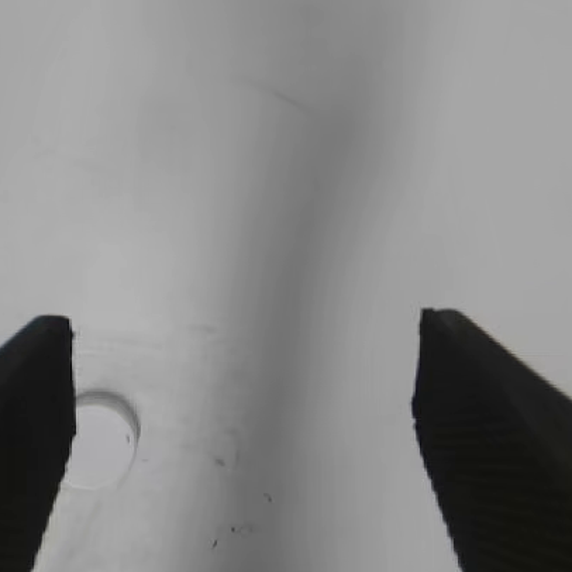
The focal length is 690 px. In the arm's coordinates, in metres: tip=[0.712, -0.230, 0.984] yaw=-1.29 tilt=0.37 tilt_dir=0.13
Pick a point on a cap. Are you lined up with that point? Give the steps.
Cap: pixel (102, 440)
Going straight down, the gripper lands at: (216, 250)
Error right in the picture ≈ -0.052 m
Error up in the picture ≈ -0.086 m
Picture right, in the arm's axes = (cos(yaw), sin(yaw)) = (cos(-1.29), sin(-1.29)) = (0.277, -0.961)
Picture up, in the arm's axes = (-sin(yaw), cos(yaw)) = (0.961, 0.277)
Move = error right × picture right + error up × picture up = -0.052 × (0.277, -0.961) + (-0.086) × (0.961, 0.277) = (-0.097, 0.026) m
New position = tip + move = (0.712, -0.230) + (-0.097, 0.026) = (0.615, -0.204) m
Distance to move = √((-0.097)² + 0.026²) = 0.100 m
Lined up (within 0.02 m)? 0.100 ≥ 0.02, so no
